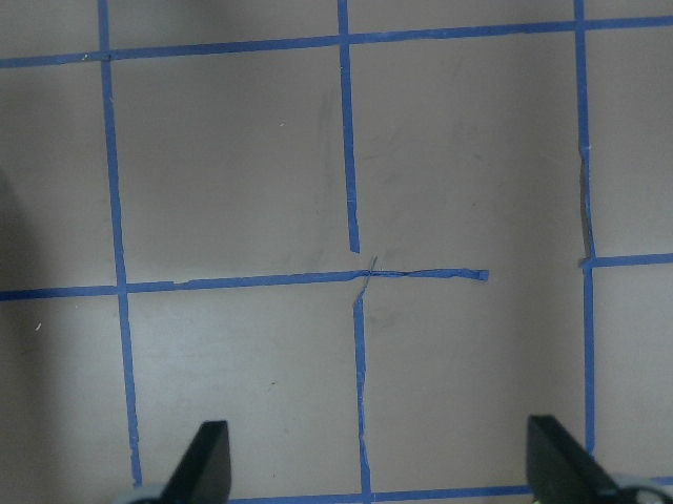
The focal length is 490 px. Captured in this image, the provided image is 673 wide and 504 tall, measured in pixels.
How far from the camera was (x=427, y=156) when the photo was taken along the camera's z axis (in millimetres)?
495

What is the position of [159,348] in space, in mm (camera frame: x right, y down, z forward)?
(-187, 99, 512)

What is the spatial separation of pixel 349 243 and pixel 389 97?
15.2 centimetres

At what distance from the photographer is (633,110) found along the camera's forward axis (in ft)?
1.607

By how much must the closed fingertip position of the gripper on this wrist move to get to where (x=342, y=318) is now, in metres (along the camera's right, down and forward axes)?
(-0.008, 0.010, 0.348)

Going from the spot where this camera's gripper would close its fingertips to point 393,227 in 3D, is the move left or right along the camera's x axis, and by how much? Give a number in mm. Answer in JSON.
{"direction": "right", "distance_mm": 45}

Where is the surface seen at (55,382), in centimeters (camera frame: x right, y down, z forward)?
(-29.9, 13.7, 51.5)

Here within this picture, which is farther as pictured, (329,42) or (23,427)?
(23,427)

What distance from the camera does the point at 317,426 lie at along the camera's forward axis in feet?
1.696

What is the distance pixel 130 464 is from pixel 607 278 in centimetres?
53.8

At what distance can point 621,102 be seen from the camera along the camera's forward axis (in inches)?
19.26

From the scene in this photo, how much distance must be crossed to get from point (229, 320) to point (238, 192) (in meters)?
0.133

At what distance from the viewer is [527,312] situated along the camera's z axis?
1.660 feet

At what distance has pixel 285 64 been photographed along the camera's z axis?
1.605 ft

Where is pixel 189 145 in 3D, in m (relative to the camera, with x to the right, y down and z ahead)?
(-0.150, -0.110, 0.496)

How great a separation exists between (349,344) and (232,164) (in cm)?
22.2

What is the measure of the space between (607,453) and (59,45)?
27.84 inches

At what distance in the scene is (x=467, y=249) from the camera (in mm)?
502

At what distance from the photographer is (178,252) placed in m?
0.504

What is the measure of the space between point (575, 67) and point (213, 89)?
36.3 cm

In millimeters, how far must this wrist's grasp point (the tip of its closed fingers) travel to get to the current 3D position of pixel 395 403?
371

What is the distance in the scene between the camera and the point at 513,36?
48.6cm

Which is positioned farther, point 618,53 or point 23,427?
point 23,427

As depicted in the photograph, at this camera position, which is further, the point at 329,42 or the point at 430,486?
the point at 430,486

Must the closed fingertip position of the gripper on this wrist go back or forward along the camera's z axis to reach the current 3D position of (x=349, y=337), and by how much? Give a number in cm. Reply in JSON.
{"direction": "forward", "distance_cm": 34.9}
